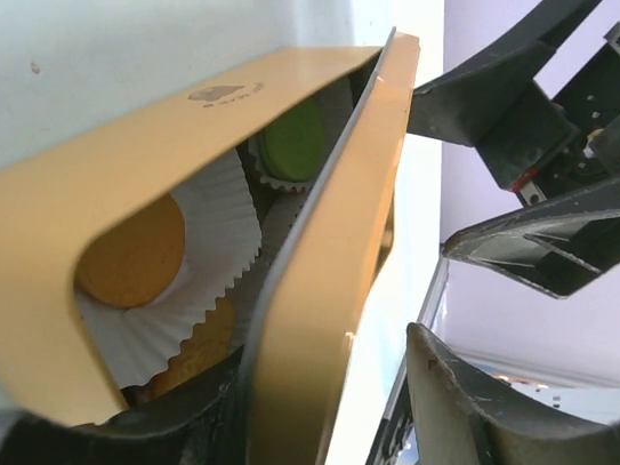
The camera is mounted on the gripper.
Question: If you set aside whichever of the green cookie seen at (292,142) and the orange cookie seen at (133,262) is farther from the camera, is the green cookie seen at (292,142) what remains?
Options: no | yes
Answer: no

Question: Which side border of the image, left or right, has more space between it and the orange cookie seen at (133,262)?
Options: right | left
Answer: right

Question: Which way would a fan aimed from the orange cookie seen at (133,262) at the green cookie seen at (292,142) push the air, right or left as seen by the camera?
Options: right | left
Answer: right

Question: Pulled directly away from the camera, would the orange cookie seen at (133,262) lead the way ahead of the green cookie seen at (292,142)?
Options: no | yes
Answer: no

